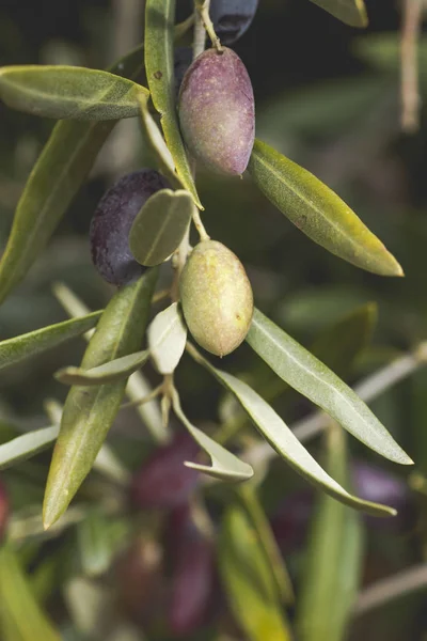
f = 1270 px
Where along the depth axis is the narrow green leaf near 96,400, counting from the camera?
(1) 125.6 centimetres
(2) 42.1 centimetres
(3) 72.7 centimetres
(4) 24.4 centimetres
(4)
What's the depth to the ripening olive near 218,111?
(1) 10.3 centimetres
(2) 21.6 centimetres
(2)
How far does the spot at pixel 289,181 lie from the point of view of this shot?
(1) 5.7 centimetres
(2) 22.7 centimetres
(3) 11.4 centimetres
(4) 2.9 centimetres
(2)
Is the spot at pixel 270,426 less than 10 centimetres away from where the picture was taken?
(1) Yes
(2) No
(2)
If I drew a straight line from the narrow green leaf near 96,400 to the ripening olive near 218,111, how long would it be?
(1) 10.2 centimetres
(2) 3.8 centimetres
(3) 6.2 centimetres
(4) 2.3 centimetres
(3)
